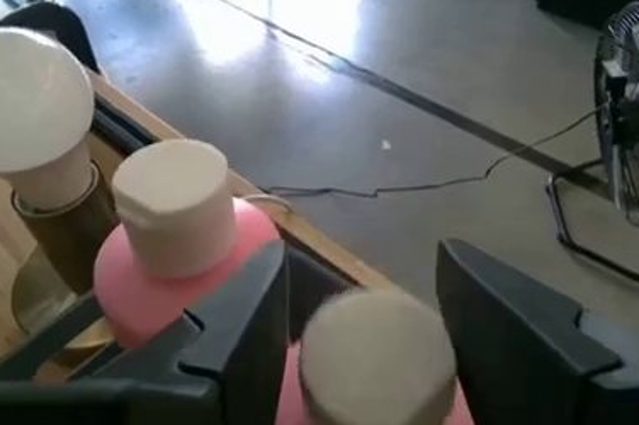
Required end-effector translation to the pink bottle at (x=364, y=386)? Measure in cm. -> 0.4 left, 0.2 down, 3.3 back
